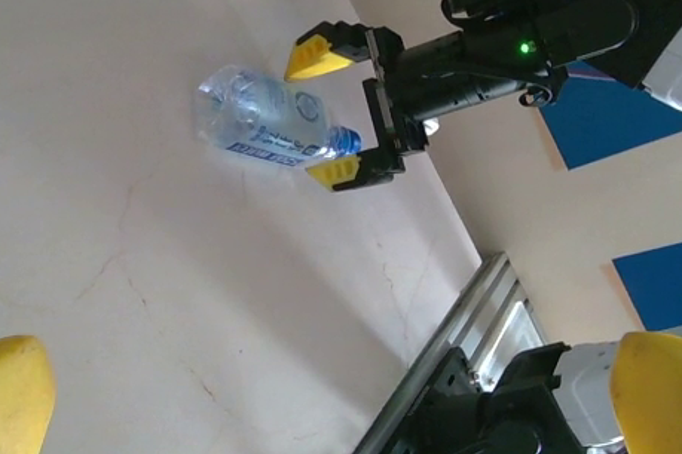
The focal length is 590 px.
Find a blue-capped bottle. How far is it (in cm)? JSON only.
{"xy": [251, 114], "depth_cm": 44.4}
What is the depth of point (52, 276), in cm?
34.1
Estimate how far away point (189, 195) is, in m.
0.435
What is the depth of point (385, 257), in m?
0.586
